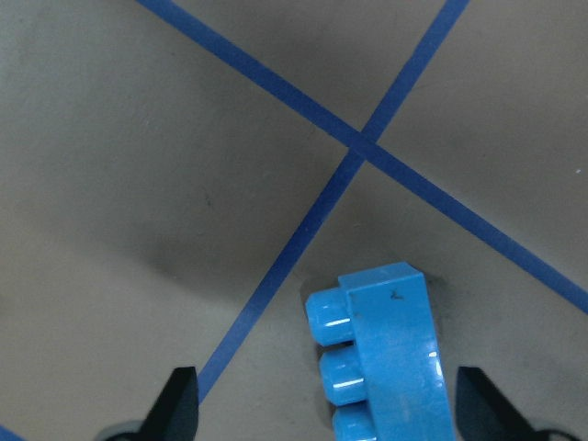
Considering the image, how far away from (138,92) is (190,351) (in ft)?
0.44

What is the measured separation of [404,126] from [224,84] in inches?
3.60

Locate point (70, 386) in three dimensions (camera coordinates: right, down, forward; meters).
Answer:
(-0.124, 0.090, 0.229)

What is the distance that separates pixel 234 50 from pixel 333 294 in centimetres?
12.7

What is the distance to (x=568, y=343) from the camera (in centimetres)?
23.4

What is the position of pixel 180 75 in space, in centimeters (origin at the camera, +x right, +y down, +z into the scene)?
(-5.9, -6.9, 20.8)

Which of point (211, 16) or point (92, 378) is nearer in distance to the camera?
point (211, 16)

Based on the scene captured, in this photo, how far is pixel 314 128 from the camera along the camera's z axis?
21.4 centimetres

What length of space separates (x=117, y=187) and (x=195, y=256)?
0.05 meters

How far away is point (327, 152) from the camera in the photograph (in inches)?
8.49

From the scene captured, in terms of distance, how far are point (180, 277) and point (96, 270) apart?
0.04 meters

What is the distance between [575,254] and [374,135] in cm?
12.5

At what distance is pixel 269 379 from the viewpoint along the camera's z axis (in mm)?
231

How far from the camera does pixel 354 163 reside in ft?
0.71

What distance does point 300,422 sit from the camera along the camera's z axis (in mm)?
235

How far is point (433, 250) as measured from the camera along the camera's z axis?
223 mm

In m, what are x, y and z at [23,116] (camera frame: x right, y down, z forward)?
(-0.136, -0.050, 0.209)

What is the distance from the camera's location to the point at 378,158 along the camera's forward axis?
21.7 centimetres

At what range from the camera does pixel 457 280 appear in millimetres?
226
